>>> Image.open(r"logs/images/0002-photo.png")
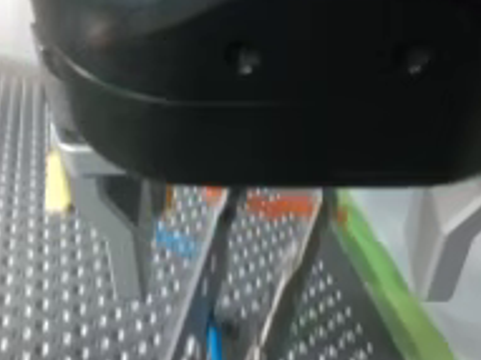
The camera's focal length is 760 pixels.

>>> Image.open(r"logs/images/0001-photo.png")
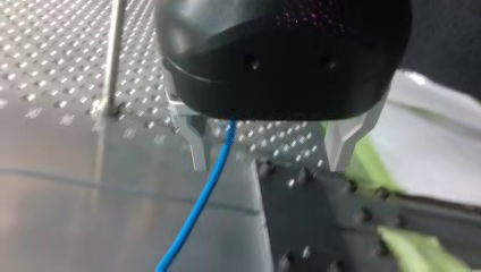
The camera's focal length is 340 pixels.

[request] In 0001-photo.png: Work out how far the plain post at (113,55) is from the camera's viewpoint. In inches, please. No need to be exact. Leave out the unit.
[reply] 9
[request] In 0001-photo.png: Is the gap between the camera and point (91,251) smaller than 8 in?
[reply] yes
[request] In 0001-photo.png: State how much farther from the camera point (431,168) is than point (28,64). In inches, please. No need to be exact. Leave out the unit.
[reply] 4
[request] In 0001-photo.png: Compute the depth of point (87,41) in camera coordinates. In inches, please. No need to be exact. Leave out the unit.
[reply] 13
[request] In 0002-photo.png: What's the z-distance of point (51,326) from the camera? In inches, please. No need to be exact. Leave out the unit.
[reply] 15
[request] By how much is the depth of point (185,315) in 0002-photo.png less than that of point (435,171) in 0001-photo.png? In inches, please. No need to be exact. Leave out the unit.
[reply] 6
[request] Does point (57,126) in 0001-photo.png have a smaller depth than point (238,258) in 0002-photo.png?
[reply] yes
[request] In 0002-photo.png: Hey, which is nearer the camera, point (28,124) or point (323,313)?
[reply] point (323,313)
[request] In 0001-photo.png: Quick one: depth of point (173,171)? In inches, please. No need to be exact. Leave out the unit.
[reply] 9
